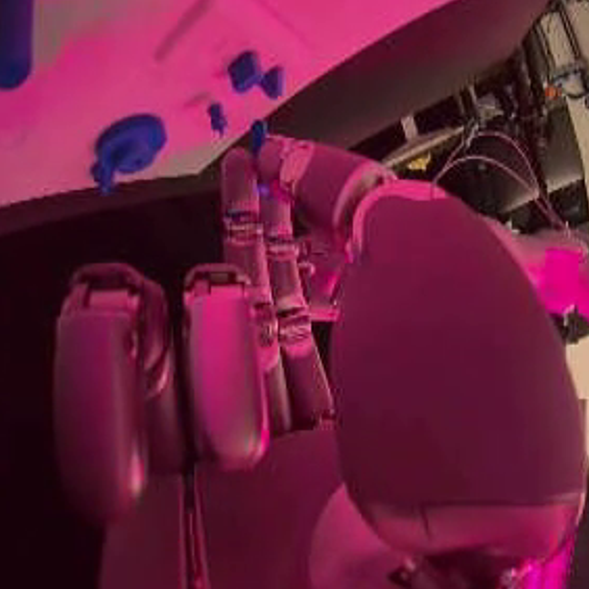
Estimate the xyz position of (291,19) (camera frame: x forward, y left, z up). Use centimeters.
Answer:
(15.6, 0.7, 15.0)

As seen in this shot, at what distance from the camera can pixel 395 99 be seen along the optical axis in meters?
0.436

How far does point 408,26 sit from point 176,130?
0.799 feet

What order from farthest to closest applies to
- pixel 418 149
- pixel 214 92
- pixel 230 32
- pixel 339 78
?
pixel 418 149
pixel 339 78
pixel 214 92
pixel 230 32

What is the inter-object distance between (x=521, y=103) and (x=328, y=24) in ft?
1.766

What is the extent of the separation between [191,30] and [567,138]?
1.761 metres

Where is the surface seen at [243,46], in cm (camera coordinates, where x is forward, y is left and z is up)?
(16.5, 4.1, 13.7)

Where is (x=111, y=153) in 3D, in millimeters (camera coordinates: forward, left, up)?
(197, 155, 88)

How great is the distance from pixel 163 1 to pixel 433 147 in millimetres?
1745

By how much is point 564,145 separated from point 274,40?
1.678m

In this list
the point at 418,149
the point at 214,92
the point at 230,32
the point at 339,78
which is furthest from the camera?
the point at 418,149

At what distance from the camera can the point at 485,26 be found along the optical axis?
9.37 inches

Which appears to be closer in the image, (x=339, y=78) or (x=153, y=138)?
(x=153, y=138)

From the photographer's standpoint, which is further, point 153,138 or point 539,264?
point 539,264

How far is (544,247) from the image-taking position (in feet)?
1.136

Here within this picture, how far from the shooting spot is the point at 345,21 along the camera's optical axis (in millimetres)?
179

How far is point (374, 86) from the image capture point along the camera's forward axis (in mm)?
348

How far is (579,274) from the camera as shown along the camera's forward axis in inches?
11.81

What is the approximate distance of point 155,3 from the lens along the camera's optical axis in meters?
0.105

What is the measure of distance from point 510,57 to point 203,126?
60.0 centimetres

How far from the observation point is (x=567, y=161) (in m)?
0.937

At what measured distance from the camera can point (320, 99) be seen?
325 mm

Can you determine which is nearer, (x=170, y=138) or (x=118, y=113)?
(x=118, y=113)
